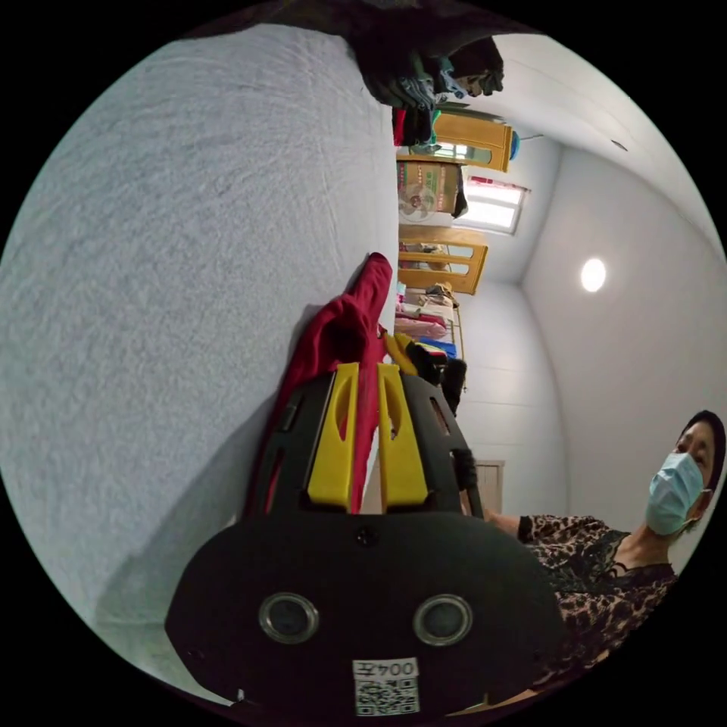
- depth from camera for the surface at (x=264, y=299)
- Roughly 9.9 cm
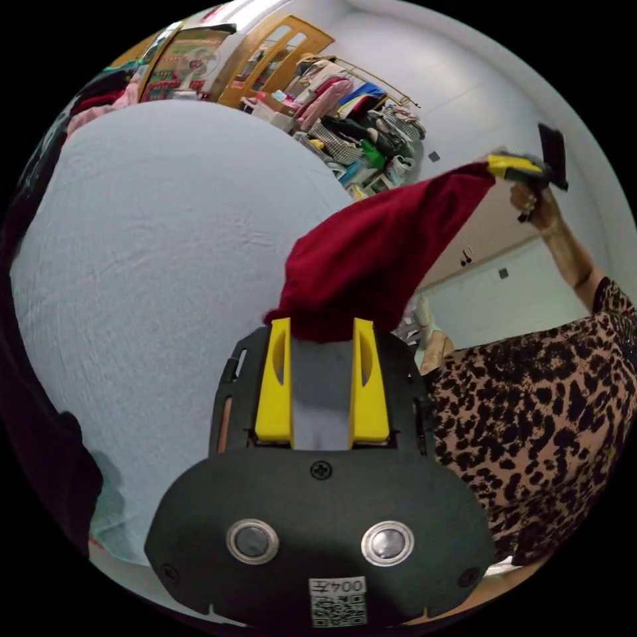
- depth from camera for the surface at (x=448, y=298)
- Roughly 191.3 cm
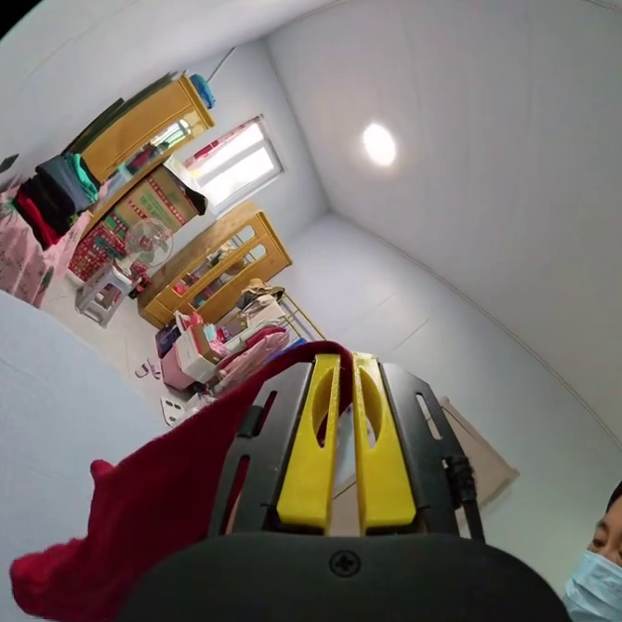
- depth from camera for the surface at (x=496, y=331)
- Roughly 224.7 cm
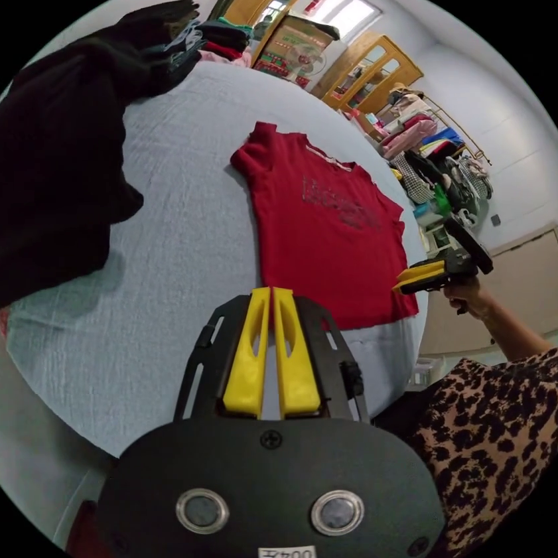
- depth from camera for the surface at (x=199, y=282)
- Roughly 19.2 cm
